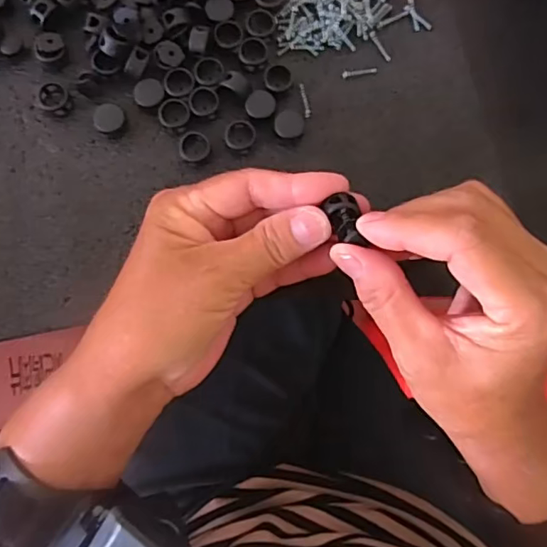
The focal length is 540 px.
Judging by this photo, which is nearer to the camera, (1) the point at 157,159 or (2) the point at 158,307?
(2) the point at 158,307

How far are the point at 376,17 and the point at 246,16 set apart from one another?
75 mm

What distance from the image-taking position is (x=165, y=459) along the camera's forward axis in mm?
411

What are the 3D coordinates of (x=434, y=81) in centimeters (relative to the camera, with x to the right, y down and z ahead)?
(9.1, -10.9, 30.2)

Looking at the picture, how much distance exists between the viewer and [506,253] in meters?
0.20

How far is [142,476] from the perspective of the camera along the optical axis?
40.9 centimetres

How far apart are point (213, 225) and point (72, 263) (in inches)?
3.61

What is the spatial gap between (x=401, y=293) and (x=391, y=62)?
0.508 feet

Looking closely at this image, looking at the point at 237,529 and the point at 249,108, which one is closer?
the point at 249,108

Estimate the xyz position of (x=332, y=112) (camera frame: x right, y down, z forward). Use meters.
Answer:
(0.033, -0.091, 0.300)

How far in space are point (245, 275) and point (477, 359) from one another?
9.8 centimetres

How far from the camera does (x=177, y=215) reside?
0.23 meters

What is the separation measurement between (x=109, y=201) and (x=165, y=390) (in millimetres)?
112

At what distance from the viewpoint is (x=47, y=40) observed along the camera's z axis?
0.939 feet

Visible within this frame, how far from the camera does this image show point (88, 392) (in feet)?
0.71

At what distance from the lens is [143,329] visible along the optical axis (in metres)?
0.22

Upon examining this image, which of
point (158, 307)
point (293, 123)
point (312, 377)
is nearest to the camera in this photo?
point (158, 307)

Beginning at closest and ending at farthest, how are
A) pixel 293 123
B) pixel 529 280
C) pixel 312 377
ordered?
1. pixel 529 280
2. pixel 293 123
3. pixel 312 377

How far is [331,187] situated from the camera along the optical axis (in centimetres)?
23.2

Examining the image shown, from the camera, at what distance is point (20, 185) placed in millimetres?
284

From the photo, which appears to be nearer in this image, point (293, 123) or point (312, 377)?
point (293, 123)

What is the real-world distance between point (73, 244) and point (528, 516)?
0.846 ft

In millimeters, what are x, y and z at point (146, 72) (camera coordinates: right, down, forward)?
(-69, -110, 288)
